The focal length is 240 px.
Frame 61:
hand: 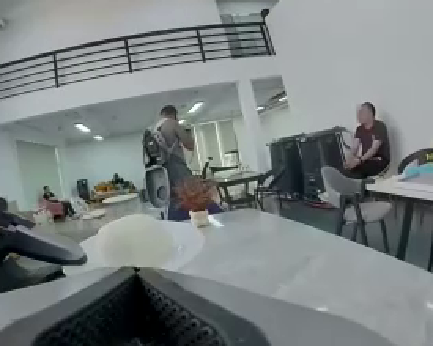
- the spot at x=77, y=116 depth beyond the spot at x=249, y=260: 3.85 metres
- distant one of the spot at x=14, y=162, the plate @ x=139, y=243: The spot at x=14, y=162
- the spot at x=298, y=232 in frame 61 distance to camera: 0.98 metres
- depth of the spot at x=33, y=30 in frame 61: 3.34 metres
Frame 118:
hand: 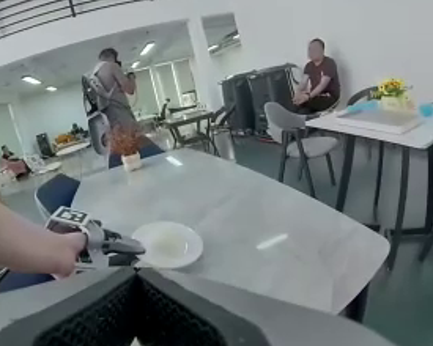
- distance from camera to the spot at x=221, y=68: 7.53 metres
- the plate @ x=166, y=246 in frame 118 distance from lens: 0.49 metres
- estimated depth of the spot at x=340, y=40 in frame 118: 2.74 metres
